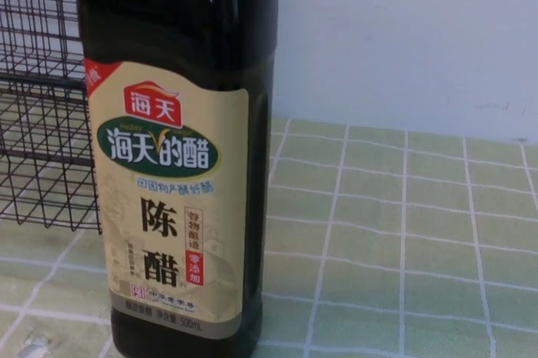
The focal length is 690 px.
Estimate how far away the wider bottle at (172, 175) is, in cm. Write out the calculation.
Actual span: about 7.0 cm
Endpoints: (94, 175), (267, 175)
Span in the image = 267 - 94 = 173 px
Distance = focal length * actual span / span in the image = 690 * 7.0 / 173 = 27.9 cm
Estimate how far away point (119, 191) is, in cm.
28.4
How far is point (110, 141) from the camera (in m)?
0.27
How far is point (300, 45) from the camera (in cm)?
56.1
